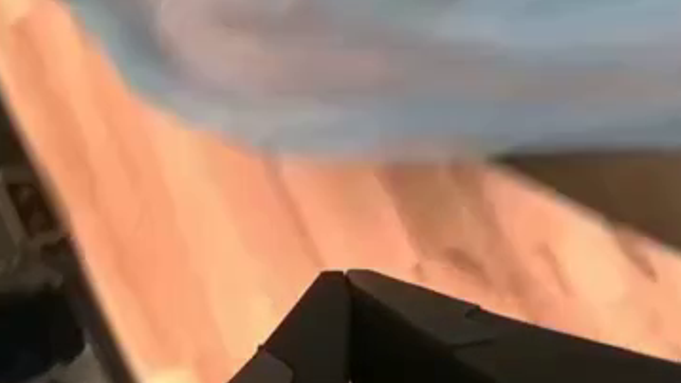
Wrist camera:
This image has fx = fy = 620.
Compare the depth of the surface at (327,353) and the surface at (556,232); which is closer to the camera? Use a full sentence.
When the surface at (327,353) and the surface at (556,232) are compared by distance to the camera, the closer is the surface at (327,353).
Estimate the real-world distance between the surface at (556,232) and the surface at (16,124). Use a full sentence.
The surface at (556,232) and the surface at (16,124) are 0.338 m apart.
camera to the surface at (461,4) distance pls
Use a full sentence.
The z-distance from the camera to the surface at (461,4) is 0.303 m.
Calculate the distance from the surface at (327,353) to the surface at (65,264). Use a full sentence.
The surface at (65,264) lies at a distance from the surface at (327,353) of about 0.352 m.
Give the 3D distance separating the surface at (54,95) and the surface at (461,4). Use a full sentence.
In the real scene, the surface at (54,95) and the surface at (461,4) are separated by 0.253 m, point to point.
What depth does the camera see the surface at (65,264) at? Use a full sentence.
The surface at (65,264) has a depth from the camera of 0.379 m.
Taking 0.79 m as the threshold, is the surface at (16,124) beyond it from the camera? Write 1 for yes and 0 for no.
0
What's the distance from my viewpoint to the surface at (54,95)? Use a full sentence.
The photo places the surface at (54,95) at a depth of 0.375 m.
